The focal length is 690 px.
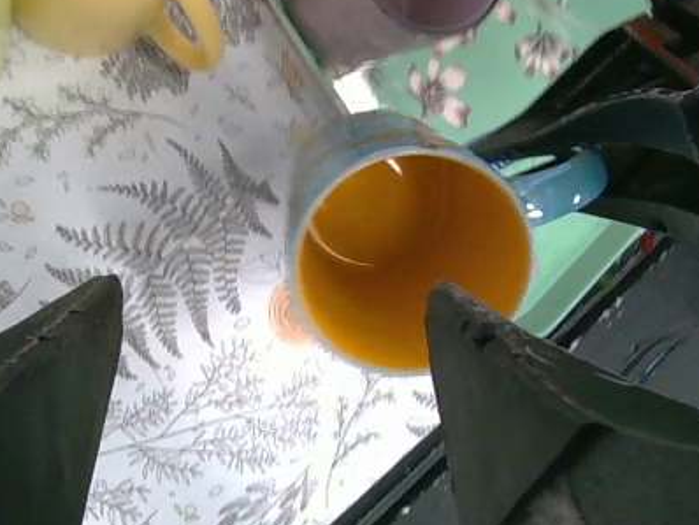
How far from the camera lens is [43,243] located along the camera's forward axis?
320 millimetres

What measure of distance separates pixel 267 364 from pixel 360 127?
6.54 inches

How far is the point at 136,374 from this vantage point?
34.6 centimetres

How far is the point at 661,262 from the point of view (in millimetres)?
528

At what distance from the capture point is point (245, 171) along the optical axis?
369mm

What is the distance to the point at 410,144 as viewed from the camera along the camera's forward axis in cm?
23.0

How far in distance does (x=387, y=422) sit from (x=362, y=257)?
0.494ft

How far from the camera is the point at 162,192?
1.140 feet

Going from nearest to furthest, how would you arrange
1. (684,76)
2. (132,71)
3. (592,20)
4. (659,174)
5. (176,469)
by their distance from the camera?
(684,76) < (659,174) < (132,71) < (176,469) < (592,20)

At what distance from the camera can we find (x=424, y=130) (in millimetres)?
257

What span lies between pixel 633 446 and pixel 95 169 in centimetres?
31.1

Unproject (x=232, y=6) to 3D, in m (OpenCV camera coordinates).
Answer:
(-0.064, -0.140, 0.361)

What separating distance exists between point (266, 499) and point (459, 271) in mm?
187

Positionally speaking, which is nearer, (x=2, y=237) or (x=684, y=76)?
(x=684, y=76)

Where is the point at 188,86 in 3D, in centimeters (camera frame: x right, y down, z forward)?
(-8.5, -9.3, 35.1)

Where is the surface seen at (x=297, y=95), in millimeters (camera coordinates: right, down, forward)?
(-30, -95, 382)

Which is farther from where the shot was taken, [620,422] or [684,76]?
[684,76]

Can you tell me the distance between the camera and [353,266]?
0.305 m

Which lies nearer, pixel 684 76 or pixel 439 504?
pixel 684 76

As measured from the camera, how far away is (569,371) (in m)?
0.097

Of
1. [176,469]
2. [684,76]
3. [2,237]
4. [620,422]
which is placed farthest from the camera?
[176,469]

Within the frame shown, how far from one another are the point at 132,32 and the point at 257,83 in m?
0.081

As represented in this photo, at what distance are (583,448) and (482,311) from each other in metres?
0.048
